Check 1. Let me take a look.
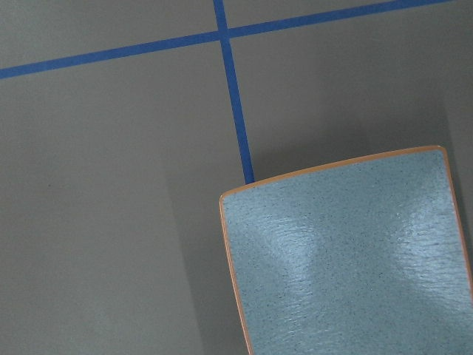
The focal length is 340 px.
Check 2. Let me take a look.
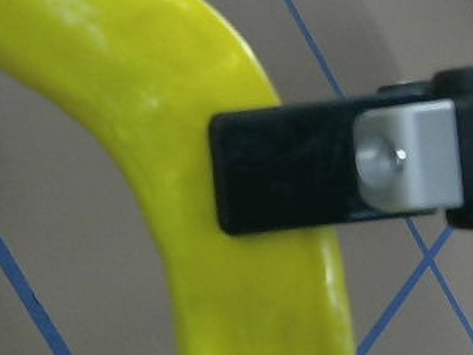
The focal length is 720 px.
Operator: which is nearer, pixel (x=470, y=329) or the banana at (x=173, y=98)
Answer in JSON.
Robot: {"value": "banana at (x=173, y=98)"}
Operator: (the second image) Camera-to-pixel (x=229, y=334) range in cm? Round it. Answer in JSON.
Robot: {"value_cm": 16}
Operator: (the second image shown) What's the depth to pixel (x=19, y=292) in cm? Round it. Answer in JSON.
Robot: {"value_cm": 43}
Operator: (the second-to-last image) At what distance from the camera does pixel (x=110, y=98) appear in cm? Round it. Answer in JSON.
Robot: {"value_cm": 36}
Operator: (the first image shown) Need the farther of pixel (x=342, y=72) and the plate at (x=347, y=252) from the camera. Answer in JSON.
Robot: {"value": "pixel (x=342, y=72)"}
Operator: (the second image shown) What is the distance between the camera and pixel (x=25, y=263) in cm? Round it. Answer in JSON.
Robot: {"value_cm": 44}
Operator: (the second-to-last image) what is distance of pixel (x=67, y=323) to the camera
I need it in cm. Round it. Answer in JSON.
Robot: {"value_cm": 36}
